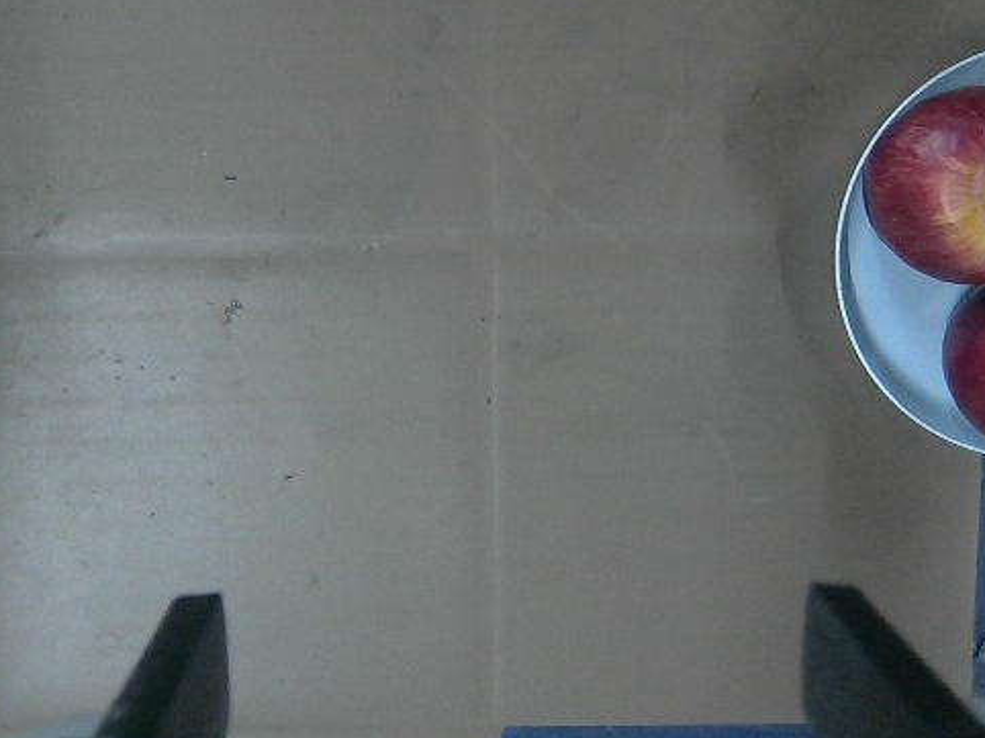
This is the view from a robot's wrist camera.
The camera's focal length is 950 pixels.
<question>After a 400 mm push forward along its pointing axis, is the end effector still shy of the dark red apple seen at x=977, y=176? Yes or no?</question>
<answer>No.</answer>
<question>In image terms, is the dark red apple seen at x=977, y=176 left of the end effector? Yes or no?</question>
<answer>No.</answer>
